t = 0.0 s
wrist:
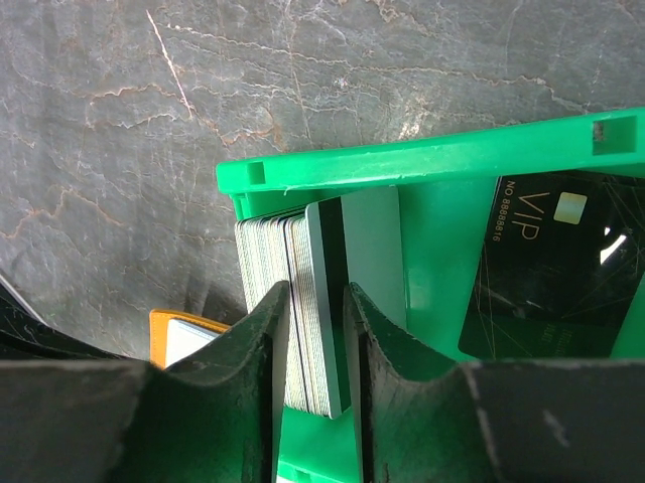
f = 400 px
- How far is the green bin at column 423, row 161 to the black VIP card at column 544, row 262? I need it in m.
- 0.083 m
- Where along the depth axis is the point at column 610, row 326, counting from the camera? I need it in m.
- 0.146 m
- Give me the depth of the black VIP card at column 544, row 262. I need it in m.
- 0.152 m
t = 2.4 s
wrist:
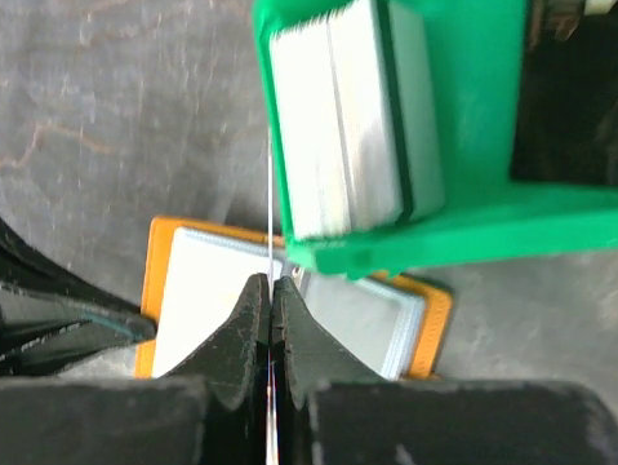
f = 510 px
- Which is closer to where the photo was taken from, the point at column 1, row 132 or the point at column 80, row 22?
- the point at column 80, row 22
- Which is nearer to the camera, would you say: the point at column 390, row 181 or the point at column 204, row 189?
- the point at column 390, row 181
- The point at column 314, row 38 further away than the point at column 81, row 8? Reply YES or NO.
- NO
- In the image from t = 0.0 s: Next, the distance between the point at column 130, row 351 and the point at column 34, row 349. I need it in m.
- 0.115 m
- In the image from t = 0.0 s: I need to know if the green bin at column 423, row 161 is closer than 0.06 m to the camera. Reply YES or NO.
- NO
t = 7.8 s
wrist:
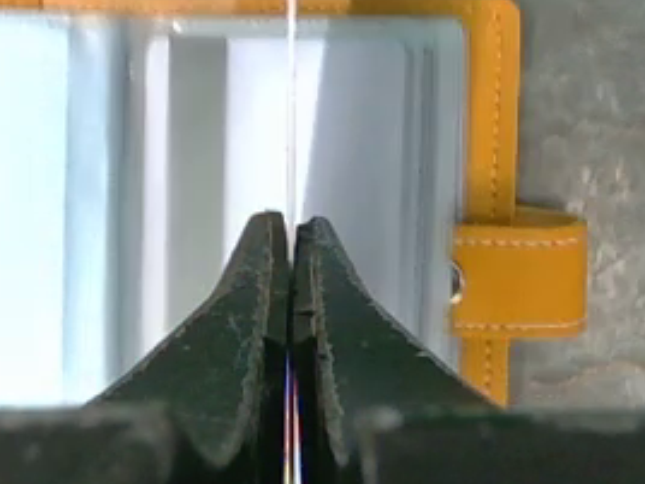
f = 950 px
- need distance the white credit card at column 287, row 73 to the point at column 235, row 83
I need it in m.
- 0.011 m
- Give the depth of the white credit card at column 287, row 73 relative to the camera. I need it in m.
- 0.189 m
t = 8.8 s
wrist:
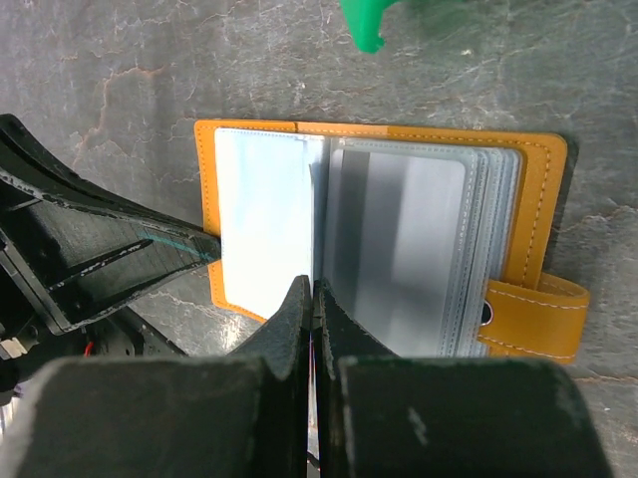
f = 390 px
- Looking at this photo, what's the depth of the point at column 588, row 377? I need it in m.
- 0.120 m
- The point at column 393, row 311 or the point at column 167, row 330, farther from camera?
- the point at column 167, row 330
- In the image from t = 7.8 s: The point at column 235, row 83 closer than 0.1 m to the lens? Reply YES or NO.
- NO
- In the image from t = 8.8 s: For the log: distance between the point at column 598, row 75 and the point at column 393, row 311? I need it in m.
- 0.095 m
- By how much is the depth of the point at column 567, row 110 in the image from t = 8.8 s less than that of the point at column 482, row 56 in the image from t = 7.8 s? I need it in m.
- 0.080 m
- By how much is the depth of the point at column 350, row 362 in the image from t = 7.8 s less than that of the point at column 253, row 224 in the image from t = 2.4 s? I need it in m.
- 0.193 m
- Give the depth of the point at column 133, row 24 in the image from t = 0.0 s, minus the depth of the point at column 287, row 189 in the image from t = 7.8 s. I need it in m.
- 0.050 m
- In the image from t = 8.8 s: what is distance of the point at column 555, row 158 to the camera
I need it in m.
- 0.113 m
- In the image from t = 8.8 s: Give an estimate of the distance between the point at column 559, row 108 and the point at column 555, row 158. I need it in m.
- 0.015 m
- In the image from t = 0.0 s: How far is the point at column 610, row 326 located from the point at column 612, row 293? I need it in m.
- 0.013 m
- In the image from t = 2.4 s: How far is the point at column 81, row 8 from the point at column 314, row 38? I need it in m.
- 0.215 m
